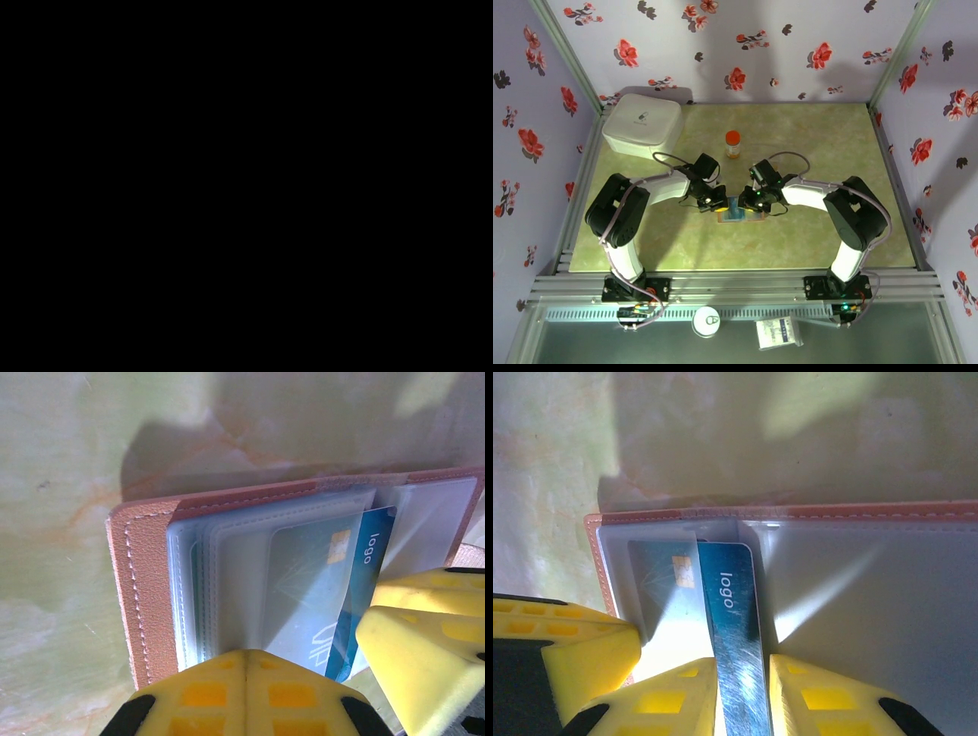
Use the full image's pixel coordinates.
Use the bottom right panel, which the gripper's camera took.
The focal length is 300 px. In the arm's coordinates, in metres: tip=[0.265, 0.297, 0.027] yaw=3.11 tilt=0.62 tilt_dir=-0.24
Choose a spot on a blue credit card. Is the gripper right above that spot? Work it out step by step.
Blue credit card: at (732, 615)
Where the gripper would land: (755, 657)
Offset right in the picture ≈ -0.008 m
Offset up in the picture ≈ 0.014 m
Picture right, in the arm's axes = (cos(yaw), sin(yaw)) = (cos(3.11), sin(3.11)) = (-1.000, 0.032)
Picture up, in the arm's axes = (-sin(yaw), cos(yaw)) = (-0.032, -1.000)
Move = offset right × picture right + offset up × picture up = -0.008 × (-1.000, 0.032) + 0.014 × (-0.032, -1.000) = (0.008, -0.014) m
Goal = tip + move = (0.265, 0.297) + (0.008, -0.014) = (0.273, 0.283) m
Distance to move = √(0.008² + (-0.014)²) = 0.016 m
Lined up (within 0.02 m)? 0.016 < 0.02, so yes
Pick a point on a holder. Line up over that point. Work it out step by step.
Holder: at (871, 511)
Where the gripper would land: (755, 657)
Offset right in the picture ≈ 0.030 m
Offset up in the picture ≈ 0.051 m
Picture right, in the arm's axes = (cos(yaw), sin(yaw)) = (cos(3.11), sin(3.11)) = (-1.000, 0.032)
Picture up, in the arm's axes = (-sin(yaw), cos(yaw)) = (-0.032, -1.000)
Move = offset right × picture right + offset up × picture up = 0.030 × (-1.000, 0.032) + 0.051 × (-0.032, -1.000) = (-0.032, -0.050) m
Goal = tip + move = (0.265, 0.297) + (-0.032, -0.050) = (0.233, 0.247) m
Distance to move = √((-0.032)² + (-0.050)²) = 0.059 m
Already lined up (within 0.02 m)? 0.059 ≥ 0.02, so no
